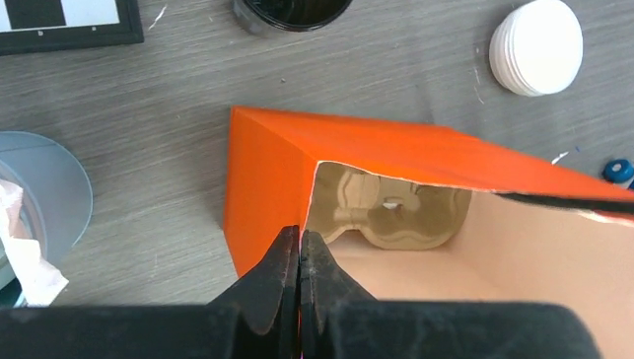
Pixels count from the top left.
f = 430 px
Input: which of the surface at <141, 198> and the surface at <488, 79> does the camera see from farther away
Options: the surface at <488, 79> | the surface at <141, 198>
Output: the surface at <488, 79>
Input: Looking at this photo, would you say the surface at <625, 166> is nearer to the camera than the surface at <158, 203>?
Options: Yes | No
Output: No
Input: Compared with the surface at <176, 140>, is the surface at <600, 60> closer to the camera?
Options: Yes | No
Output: No
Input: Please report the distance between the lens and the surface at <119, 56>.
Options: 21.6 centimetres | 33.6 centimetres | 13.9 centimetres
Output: 33.6 centimetres
